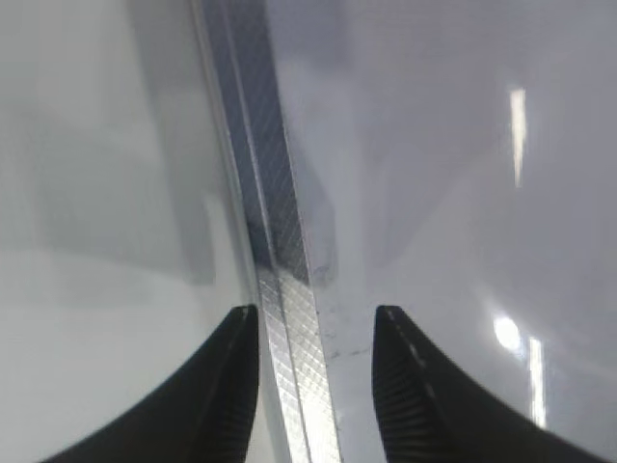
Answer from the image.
Find out if the spot at pixel (368, 104) is farther than 8 centimetres from the camera
Yes.

The spot at pixel (230, 208) nearer to the lens than the spot at pixel (465, 173)?
Yes.

At what distance from the camera does the spot at pixel (449, 188) appear? Don't use digits.
Eighteen centimetres.

distance the spot at pixel (300, 409) and the spot at pixel (383, 147)
Don't use digits.
Ten centimetres.

Does the spot at pixel (383, 147) sit beyond the 40 centimetres mark from the camera?
No.

Checking: how far is the spot at pixel (300, 409) from my camera right now? Don't use digits.
Seventeen centimetres.

I'm checking: the spot at pixel (394, 127) further than 40 centimetres from the camera?
No.

Determine the distance from the spot at pixel (368, 104) to the spot at pixel (465, 173). Don't use digits.
Five centimetres.

